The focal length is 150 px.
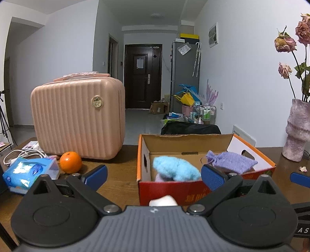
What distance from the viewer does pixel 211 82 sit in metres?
2.06

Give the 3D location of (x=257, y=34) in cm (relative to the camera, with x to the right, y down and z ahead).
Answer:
(83.4, -75.0, 80.0)

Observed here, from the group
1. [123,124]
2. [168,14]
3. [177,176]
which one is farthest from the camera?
[168,14]

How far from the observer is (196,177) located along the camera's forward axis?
24.3 cm

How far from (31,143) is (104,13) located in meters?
3.06

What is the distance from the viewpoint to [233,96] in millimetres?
1388

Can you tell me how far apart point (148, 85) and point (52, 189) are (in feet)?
15.28

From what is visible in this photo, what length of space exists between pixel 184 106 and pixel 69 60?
232.1cm

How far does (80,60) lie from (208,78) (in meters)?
2.25

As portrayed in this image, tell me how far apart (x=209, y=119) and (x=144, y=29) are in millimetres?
3538

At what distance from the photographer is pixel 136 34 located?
396.2cm

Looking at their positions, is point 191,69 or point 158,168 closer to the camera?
point 158,168

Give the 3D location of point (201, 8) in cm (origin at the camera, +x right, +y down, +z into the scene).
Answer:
(91.0, -233.9, 211.3)

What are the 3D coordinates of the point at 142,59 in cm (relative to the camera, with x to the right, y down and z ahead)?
(-40.3, -207.4, 428.8)

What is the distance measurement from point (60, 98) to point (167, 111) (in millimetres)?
3749

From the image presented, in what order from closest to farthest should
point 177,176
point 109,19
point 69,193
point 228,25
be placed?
point 69,193 → point 177,176 → point 228,25 → point 109,19

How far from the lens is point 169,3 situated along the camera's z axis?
2.27 metres

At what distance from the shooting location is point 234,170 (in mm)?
261

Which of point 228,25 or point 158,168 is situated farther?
point 228,25

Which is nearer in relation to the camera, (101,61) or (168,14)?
(101,61)

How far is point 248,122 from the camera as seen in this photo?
1.10 meters

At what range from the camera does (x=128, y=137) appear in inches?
101.46

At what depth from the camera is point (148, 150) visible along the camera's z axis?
1.492 feet
